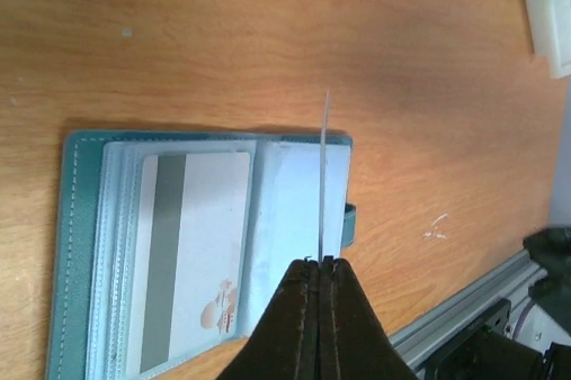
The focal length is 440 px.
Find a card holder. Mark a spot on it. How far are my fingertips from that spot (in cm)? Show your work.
Where the fingertips would meet: at (319, 282), depth ≈ 9.5 cm
Card holder: at (96, 361), depth ≈ 15.8 cm
Ahead = object depth − fingertip depth = 15.8 − 9.5 = 6.3 cm
Right of the fingertips ≈ -8.1 cm
Down from the fingertips ≈ 5.1 cm
Straight-line distance = √(ahead² + right² + down²) = √(6.3² + (-8.1)² + 5.1²) = 11.5 cm
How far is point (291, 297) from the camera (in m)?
0.074
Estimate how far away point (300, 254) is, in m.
0.225
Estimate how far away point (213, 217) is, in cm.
18.6
